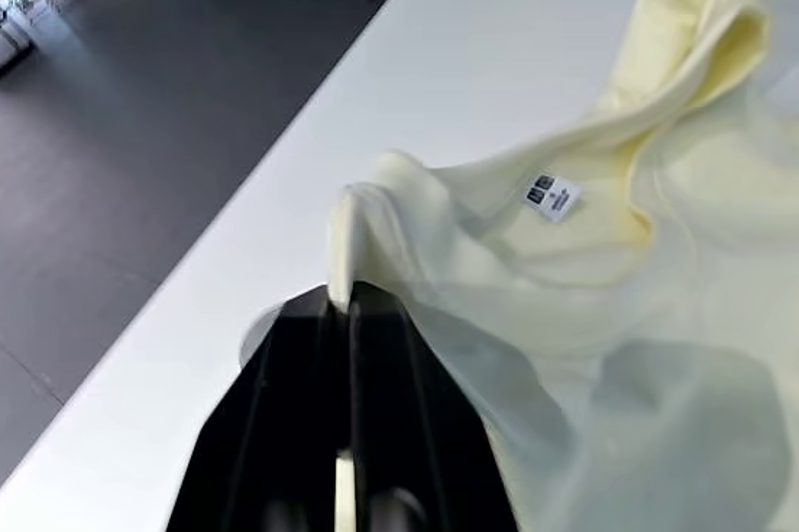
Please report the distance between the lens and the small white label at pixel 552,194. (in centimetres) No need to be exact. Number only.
20
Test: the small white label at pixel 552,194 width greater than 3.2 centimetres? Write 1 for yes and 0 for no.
0
